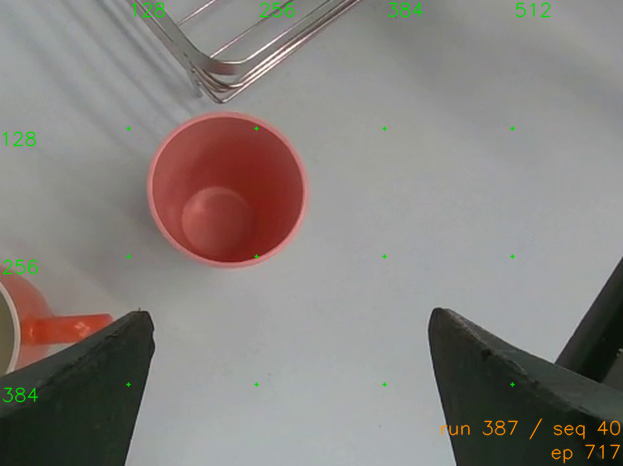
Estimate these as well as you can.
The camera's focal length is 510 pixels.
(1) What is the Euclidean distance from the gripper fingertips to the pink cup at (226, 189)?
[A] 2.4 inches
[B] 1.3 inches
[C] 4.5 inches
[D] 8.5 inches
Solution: [D]
